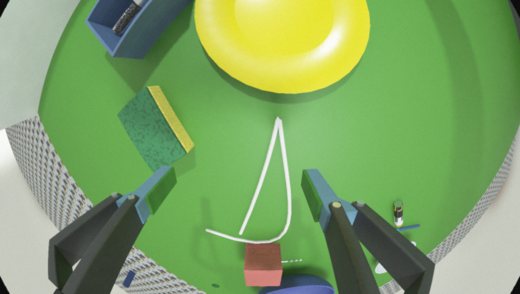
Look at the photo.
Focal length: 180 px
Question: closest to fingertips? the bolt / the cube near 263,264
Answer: The cube

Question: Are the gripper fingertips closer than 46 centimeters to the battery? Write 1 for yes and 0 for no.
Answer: 1

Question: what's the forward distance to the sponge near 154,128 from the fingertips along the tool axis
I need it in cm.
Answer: 5.6 centimeters

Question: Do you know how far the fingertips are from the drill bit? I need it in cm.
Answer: 26.7 centimeters

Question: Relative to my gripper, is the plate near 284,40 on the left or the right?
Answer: Right

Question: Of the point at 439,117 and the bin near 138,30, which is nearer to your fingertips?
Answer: The bin

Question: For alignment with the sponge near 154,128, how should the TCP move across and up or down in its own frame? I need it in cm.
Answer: Left by 9.8 centimeters; up by 2.5 centimeters

